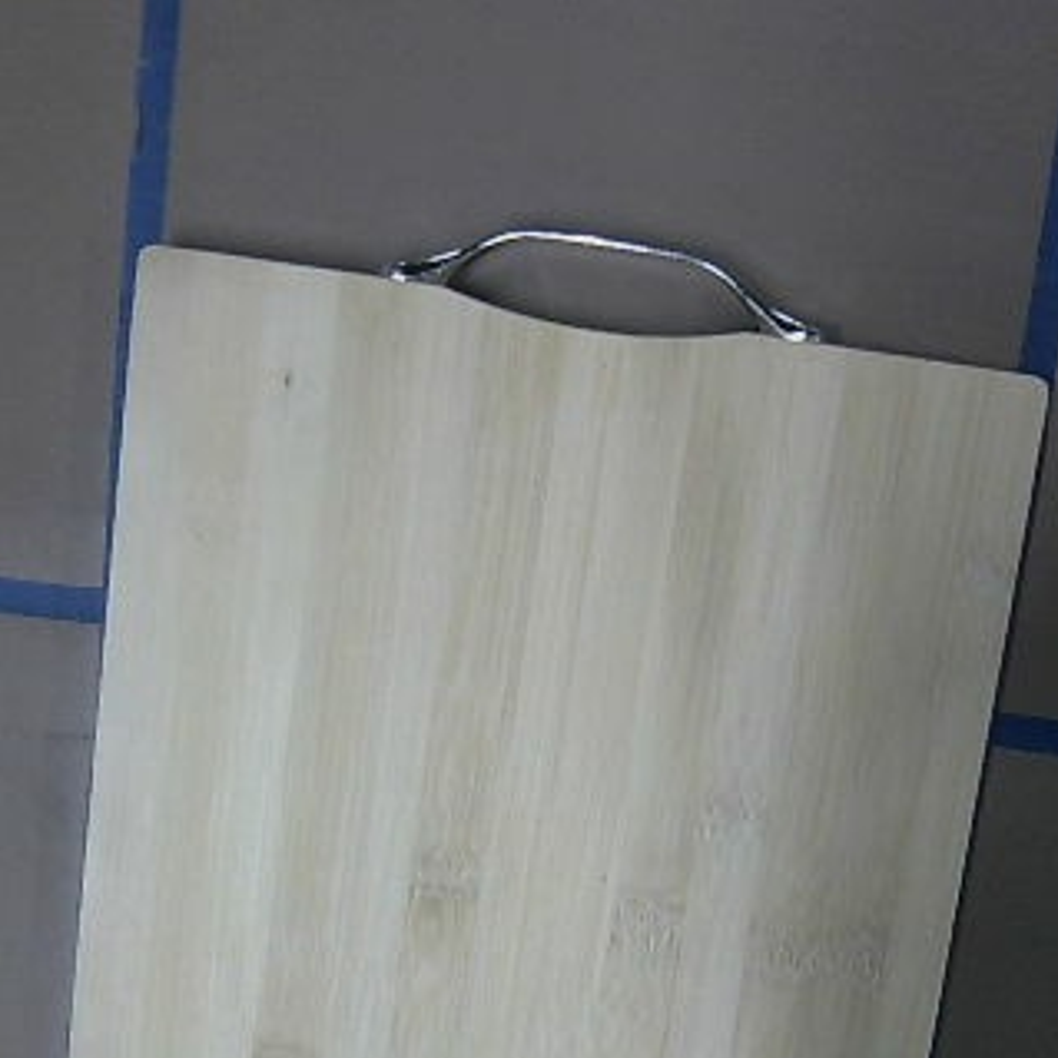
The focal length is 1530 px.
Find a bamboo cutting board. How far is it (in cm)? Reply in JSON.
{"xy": [548, 658], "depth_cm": 41.2}
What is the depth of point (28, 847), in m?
0.438
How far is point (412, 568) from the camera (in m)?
0.409
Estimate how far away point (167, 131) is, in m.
0.403
